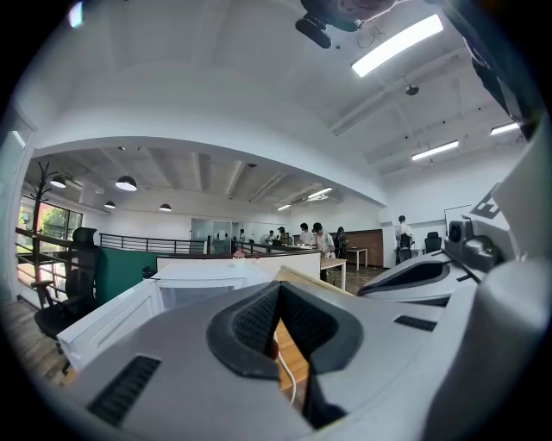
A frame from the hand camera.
The camera sees the surface at [246, 139] at a depth of 4.6 ft.
A string stretched from the surface at [183, 138] to the surface at [297, 187] would measure 13.9 ft.
The camera is separated from the surface at [240, 105] by 4.6 ft.
The actual distance between the surface at [246, 139] and the surface at [344, 283] is close to 9.1 ft.
